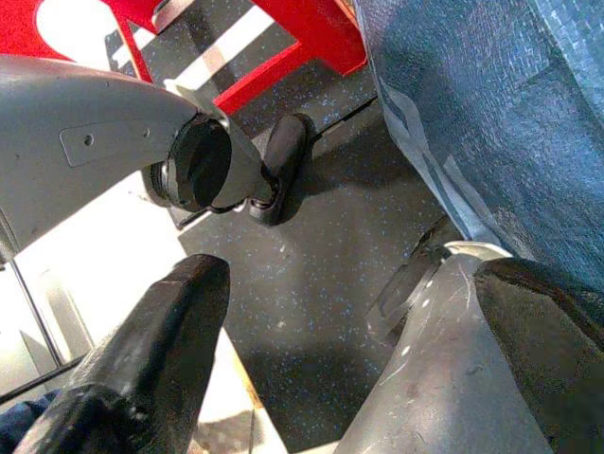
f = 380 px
How far is the floor at (x=311, y=313) from where the picture was taken?
68.8 cm
Which is closer: pixel (x=410, y=100), pixel (x=501, y=50)?
Pixel (x=501, y=50)
what depth is pixel (x=240, y=38) at
67.8 cm
For the log: distance between pixel (x=410, y=100) and the floor at (x=311, y=313)?
49.8 cm
